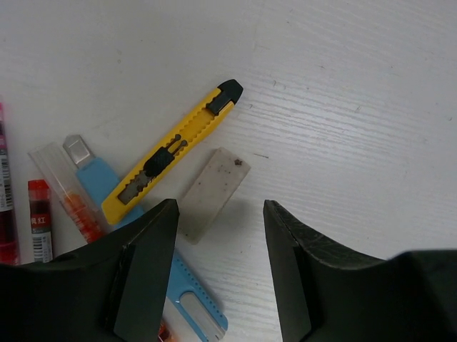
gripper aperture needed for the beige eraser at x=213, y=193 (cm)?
2.3 centimeters
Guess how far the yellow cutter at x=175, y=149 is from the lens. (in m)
0.153 meters
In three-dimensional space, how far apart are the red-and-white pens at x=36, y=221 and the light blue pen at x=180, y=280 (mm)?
84 millimeters
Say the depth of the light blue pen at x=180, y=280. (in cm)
15.9 centimeters
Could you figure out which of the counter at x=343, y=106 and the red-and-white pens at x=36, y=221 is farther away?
the counter
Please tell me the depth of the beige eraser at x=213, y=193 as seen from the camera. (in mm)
165 millimeters
